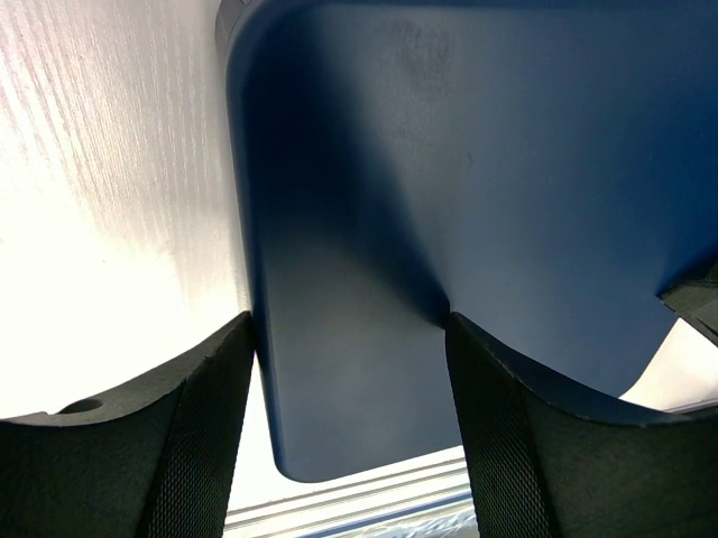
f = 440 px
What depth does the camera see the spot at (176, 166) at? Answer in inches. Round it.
About 6 in
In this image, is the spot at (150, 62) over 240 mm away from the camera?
No
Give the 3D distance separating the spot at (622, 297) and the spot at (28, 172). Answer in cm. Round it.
About 22 cm
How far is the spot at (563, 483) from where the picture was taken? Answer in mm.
About 66 mm
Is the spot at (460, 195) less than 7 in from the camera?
Yes
